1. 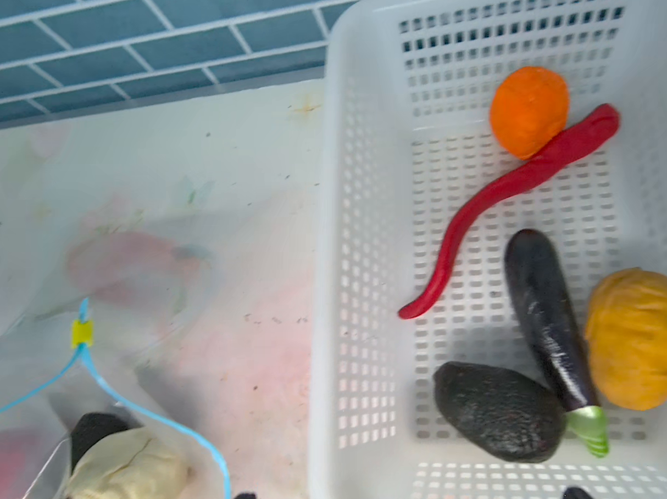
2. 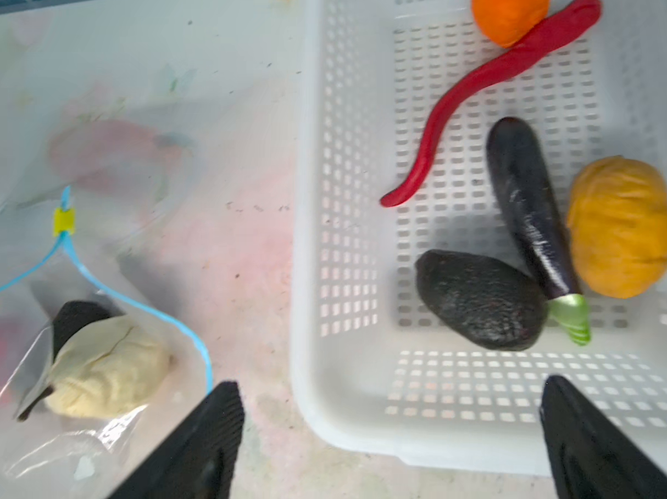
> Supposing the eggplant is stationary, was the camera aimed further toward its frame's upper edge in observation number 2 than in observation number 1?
no
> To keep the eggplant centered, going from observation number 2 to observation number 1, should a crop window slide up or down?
down
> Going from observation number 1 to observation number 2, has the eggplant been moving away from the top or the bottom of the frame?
the bottom
